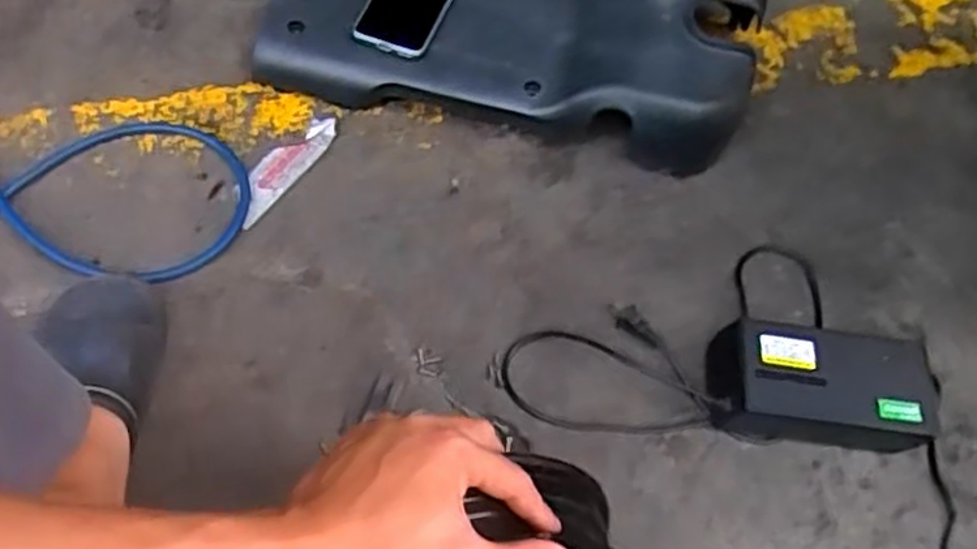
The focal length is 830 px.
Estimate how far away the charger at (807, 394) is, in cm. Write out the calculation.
Endpoints: (704, 372), (939, 401)
Real size: about 20.1 cm
Size in the image = sqrt((939 - 704)^2 + (401 - 372)^2) = 237 px
Distance from the camera = focal length * real size / size in the image = 830 * 20.1 / 237 = 70.4 cm
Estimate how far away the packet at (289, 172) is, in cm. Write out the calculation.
Endpoints: (337, 126), (244, 219)
Real size: about 13.3 cm
Size in the image = sqrt((337 - 244)^2 + (219 - 126)^2) = 132 px
Distance from the camera = focal length * real size / size in the image = 830 * 13.3 / 132 = 83.6 cm
